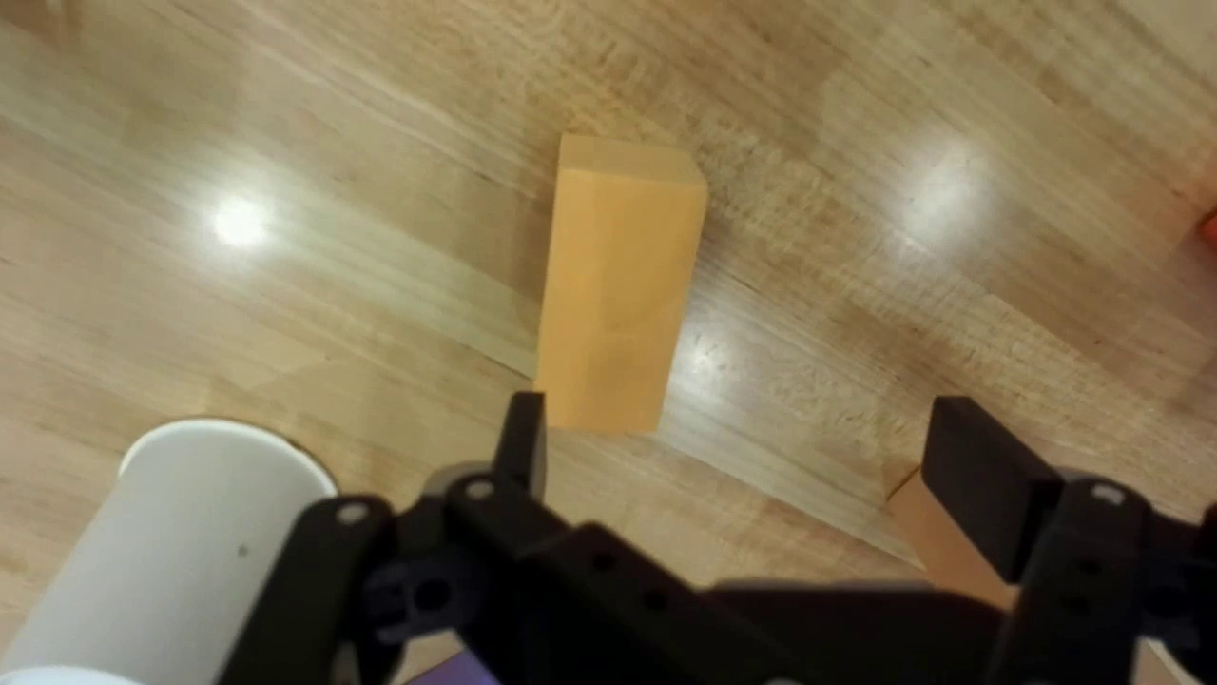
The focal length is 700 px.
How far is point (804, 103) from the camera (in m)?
0.198
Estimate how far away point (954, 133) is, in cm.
20.7
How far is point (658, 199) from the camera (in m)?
0.165
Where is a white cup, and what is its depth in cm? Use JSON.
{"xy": [137, 616], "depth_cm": 18.3}
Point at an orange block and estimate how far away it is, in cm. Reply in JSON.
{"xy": [631, 186], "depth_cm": 16.3}
